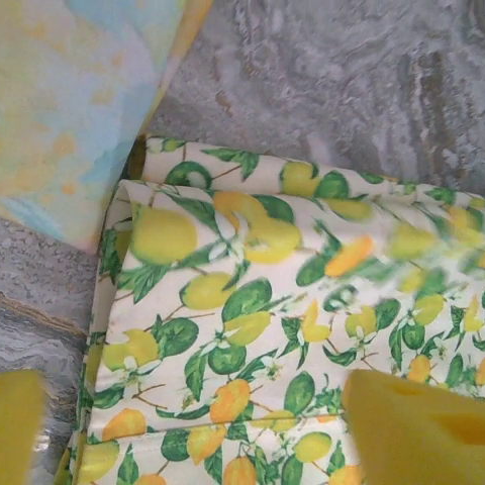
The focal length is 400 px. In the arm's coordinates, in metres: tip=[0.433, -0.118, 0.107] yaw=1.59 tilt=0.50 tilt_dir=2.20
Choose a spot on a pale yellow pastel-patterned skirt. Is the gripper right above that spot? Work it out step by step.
Pale yellow pastel-patterned skirt: at (12, 101)
Spot straight below the gripper: (136, 323)
Offset right in the image ~ -0.034 m
Offset up in the image ~ 0.073 m
Image right, in the arm's axes = (cos(yaw), sin(yaw)) = (cos(1.59), sin(1.59)) = (-0.019, 1.000)
Image up, in the arm's axes = (-sin(yaw), cos(yaw)) = (-1.000, -0.019)
Move = offset right * image right + offset up * image up = -0.034 * (-0.019, 1.000) + 0.073 * (-1.000, -0.019) = (-0.072, -0.035) m
Target = tip + move = (0.433, -0.118) + (-0.072, -0.035) = (0.361, -0.153) m
Length of the move = sqrt((-0.072)**2 + (-0.035)**2) = 0.080 m
Lined up (within 0.02 m)? 0.080 >= 0.02, so no
